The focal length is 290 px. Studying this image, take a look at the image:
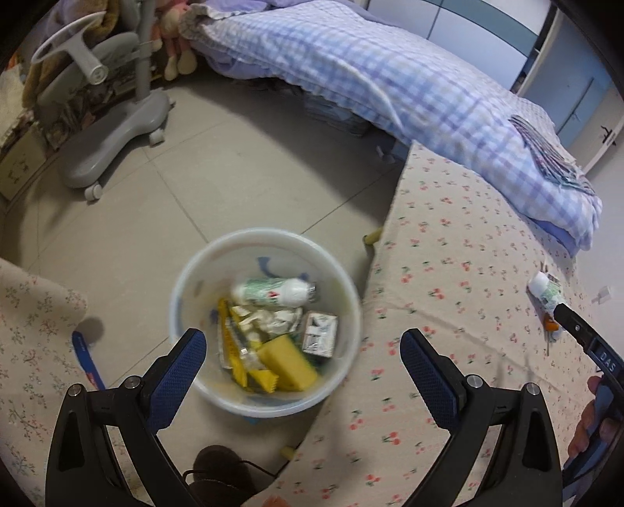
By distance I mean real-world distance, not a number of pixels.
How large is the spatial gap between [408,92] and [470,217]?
1.045ft

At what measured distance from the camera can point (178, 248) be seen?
54.6cm

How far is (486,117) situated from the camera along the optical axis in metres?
0.32

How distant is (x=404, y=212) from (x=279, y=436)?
476mm

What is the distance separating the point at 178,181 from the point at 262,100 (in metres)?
0.56

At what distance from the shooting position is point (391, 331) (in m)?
0.21

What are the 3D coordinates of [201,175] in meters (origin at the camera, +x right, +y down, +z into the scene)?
(-0.316, -0.270, 0.650)

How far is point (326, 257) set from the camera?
244 mm

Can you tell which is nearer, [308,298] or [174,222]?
[308,298]

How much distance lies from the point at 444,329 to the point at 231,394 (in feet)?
0.72

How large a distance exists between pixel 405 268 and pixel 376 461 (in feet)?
0.66

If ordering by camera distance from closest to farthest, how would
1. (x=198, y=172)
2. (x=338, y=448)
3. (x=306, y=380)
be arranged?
(x=338, y=448), (x=306, y=380), (x=198, y=172)

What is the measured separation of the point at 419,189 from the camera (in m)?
0.30

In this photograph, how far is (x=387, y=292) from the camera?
23.1 centimetres

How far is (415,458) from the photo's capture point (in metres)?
0.15

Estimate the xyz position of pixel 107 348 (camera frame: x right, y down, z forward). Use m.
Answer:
(-0.484, 0.204, 0.410)

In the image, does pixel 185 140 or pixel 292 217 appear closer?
pixel 292 217

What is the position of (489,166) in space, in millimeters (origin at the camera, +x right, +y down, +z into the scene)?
(349, -187, 330)

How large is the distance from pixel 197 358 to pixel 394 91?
577 millimetres

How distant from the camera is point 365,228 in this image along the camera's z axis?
2.115 feet

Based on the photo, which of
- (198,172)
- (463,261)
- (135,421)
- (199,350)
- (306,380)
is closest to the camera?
(135,421)

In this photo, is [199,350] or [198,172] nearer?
[199,350]

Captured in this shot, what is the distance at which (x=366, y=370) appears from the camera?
196 mm
